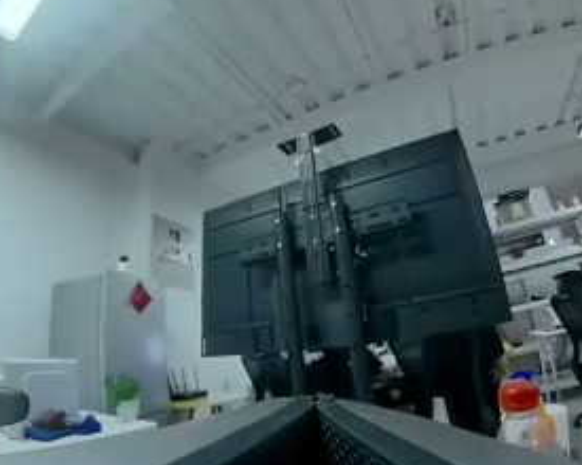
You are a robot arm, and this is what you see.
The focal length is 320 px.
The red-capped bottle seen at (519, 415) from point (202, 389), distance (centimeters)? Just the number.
270

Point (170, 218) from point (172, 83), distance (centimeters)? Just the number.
117

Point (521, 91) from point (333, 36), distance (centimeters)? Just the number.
208

